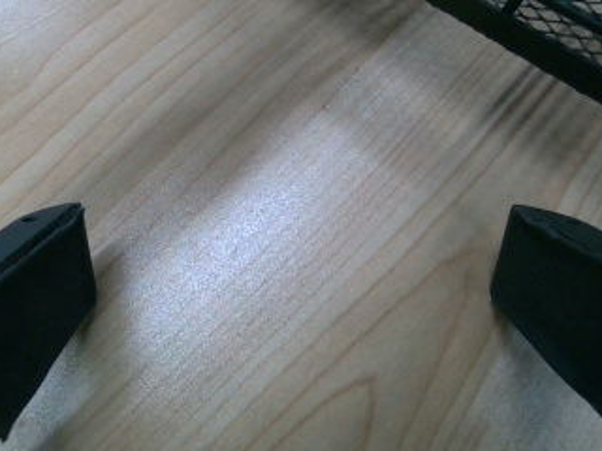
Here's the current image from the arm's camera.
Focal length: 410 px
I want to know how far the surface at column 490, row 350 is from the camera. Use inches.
3.7 in
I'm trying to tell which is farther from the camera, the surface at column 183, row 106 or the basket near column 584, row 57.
the surface at column 183, row 106
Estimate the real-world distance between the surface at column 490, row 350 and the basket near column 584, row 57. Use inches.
2.5 in
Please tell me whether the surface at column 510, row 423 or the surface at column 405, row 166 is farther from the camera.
the surface at column 405, row 166
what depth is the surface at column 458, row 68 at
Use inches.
5.0 in
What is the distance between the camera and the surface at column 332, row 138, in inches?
4.5 in
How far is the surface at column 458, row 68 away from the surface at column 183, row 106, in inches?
3.3 in
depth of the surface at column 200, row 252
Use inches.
3.8 in
